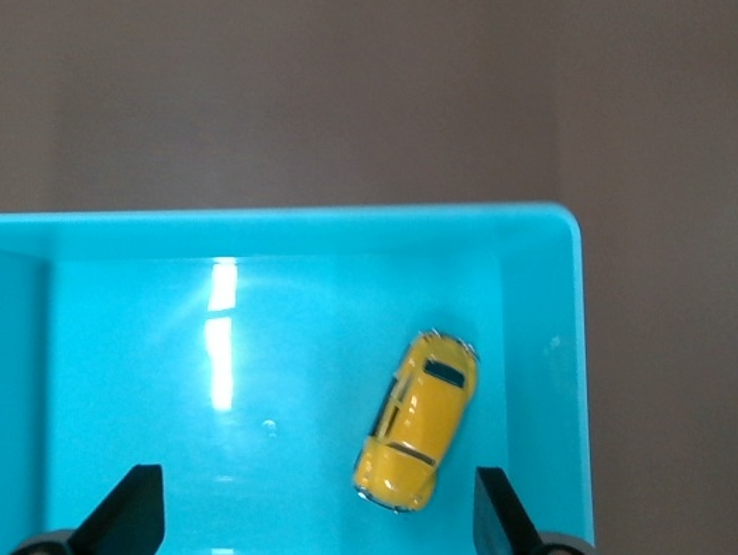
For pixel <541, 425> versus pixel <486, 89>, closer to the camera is pixel <541, 425>.
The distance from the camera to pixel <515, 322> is 32.6 centimeters.
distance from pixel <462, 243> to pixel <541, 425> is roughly 10.9 centimeters
